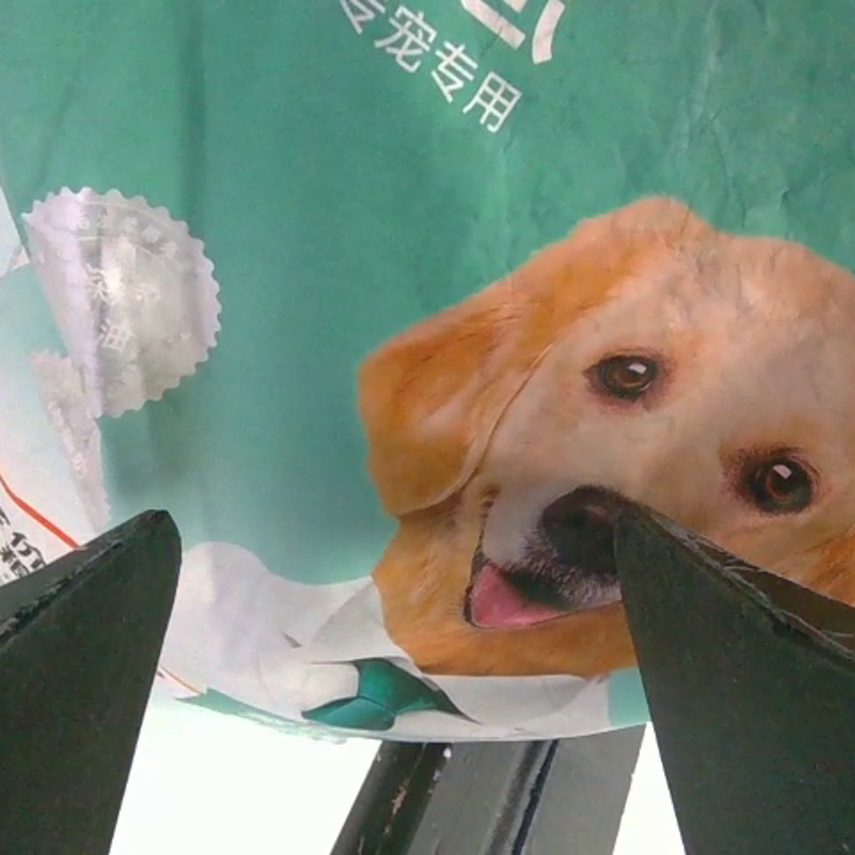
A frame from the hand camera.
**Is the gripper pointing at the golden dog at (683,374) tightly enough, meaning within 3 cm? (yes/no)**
No

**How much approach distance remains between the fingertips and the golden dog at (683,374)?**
0.007 m

